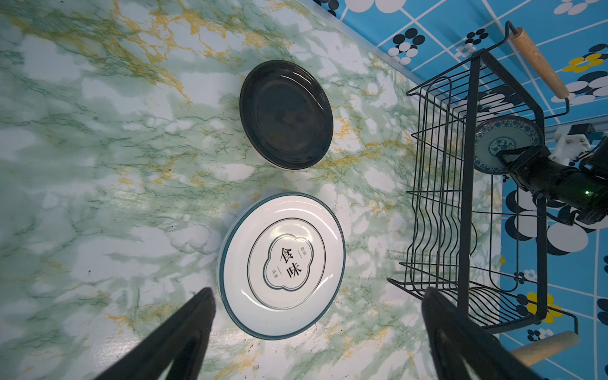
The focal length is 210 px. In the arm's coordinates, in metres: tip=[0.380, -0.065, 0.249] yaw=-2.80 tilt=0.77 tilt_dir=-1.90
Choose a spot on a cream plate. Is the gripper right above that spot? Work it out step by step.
Cream plate: pixel (283, 250)
Where the gripper would land: (233, 239)
Gap right in the image ~ 0.070 m
Gap up in the image ~ -0.021 m
Image right, in the arm's axes = (cos(yaw), sin(yaw)) = (cos(-2.80), sin(-2.80)) = (-0.942, -0.335)
Image up, in the arm's axes = (-sin(yaw), cos(yaw)) = (0.335, -0.942)
Move = gap right * image right + gap up * image up = 0.070 * (-0.942, -0.335) + (-0.021) * (0.335, -0.942) = (-0.073, -0.004) m
Goal = tip + move = (0.380, -0.065) + (-0.073, -0.004) = (0.307, -0.069) m
Distance to move = sqrt((-0.073)**2 + (-0.004)**2) = 0.073 m
Lined up (within 0.02 m)? 0.073 >= 0.02, so no
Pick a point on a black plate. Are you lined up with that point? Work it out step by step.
Black plate: pixel (286, 110)
Where the gripper would land: (233, 239)
Gap right in the image ~ 0.074 m
Gap up in the image ~ 0.174 m
Image right, in the arm's axes = (cos(yaw), sin(yaw)) = (cos(-2.80), sin(-2.80)) = (-0.942, -0.335)
Image up, in the arm's axes = (-sin(yaw), cos(yaw)) = (0.335, -0.942)
Move = gap right * image right + gap up * image up = 0.074 * (-0.942, -0.335) + 0.174 * (0.335, -0.942) = (-0.011, -0.189) m
Goal = tip + move = (0.380, -0.065) + (-0.011, -0.189) = (0.369, -0.254) m
Distance to move = sqrt((-0.011)**2 + (-0.189)**2) = 0.189 m
Lined up (within 0.02 m)? 0.189 >= 0.02, so no
